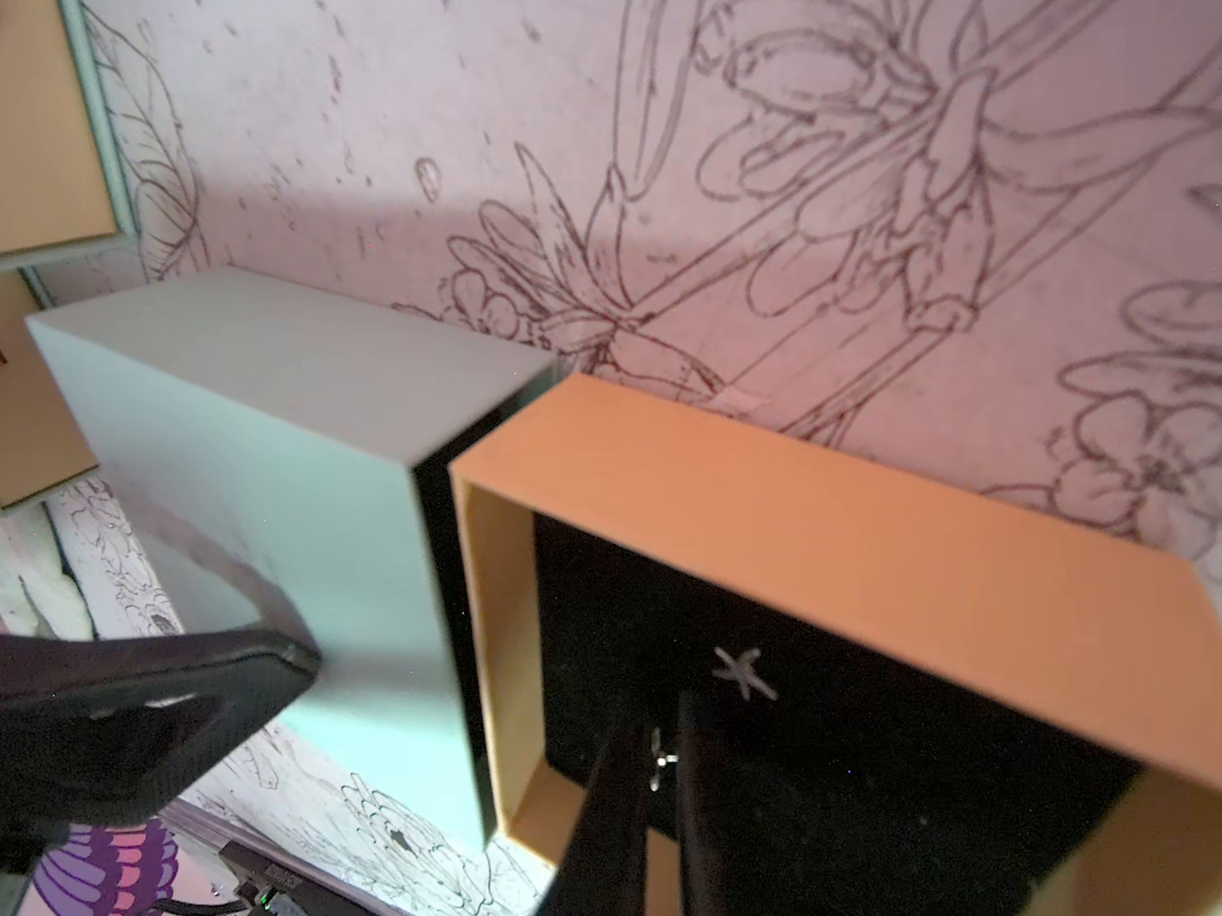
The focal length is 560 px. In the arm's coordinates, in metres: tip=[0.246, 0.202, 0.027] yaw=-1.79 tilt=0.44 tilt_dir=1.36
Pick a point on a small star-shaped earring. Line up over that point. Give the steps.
Small star-shaped earring: at (737, 672)
Going straight down, the gripper lands at: (663, 726)
Offset right in the image ≈ 0.011 m
Offset up in the image ≈ 0.018 m
Image right, in the arm's axes = (cos(yaw), sin(yaw)) = (cos(-1.79), sin(-1.79)) = (-0.217, -0.976)
Image up, in the arm's axes = (-sin(yaw), cos(yaw)) = (0.976, -0.217)
Move = offset right × image right + offset up × image up = 0.011 × (-0.217, -0.976) + 0.018 × (0.976, -0.217) = (0.015, -0.015) m
Target = tip + move = (0.246, 0.202) + (0.015, -0.015) = (0.261, 0.187) m
Length of the move = √(0.015² + (-0.015)²) = 0.021 m
Lined up to begin with (within 0.02 m)? 0.021 ≥ 0.02, so no
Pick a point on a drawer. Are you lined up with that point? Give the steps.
Drawer: at (1, 183)
Going straight down, the gripper lands at: (663, 726)
Offset right in the image ≈ -0.150 m
Offset up in the image ≈ 0.074 m
Image right, in the arm's axes = (cos(yaw), sin(yaw)) = (cos(-1.79), sin(-1.79)) = (-0.217, -0.976)
Image up, in the arm's axes = (-sin(yaw), cos(yaw)) = (0.976, -0.217)
Move = offset right × image right + offset up × image up = -0.150 × (-0.217, -0.976) + 0.074 × (0.976, -0.217) = (0.105, 0.130) m
Target = tip + move = (0.246, 0.202) + (0.105, 0.130) = (0.351, 0.332) m
Length of the move = √(0.105² + 0.130²) = 0.167 m
Lined up (within 0.02 m)? 0.167 ≥ 0.02, so no
